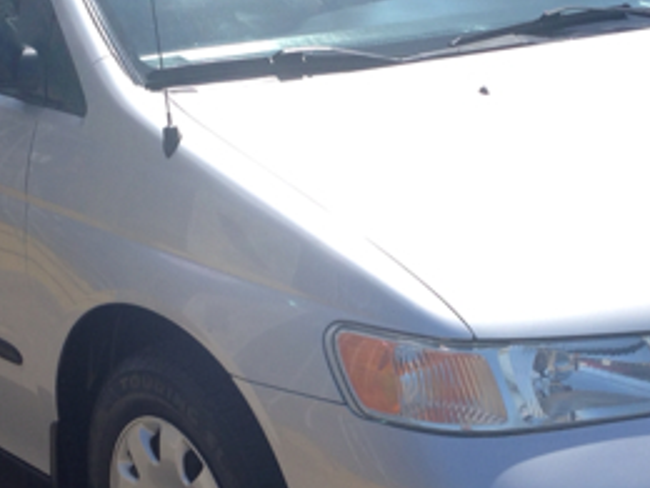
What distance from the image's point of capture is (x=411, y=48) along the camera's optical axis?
11.0 feet

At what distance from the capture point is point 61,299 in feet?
10.5

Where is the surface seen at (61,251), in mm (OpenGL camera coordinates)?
(-557, -16, -3175)

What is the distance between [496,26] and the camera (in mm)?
3558

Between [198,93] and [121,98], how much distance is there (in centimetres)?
16

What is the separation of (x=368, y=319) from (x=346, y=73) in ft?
2.73

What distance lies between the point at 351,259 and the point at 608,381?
1.57 ft

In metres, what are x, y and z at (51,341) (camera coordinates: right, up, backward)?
(-0.59, -0.21, -3.26)

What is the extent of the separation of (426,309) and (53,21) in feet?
4.12

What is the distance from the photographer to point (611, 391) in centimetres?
245

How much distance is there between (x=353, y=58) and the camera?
322cm

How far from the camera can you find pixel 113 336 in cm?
319

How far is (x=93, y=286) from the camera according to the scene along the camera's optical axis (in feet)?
10.1

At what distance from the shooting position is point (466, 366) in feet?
7.99

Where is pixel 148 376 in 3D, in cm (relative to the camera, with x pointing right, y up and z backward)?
(-34, -26, -291)

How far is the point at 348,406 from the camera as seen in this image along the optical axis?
2507 mm
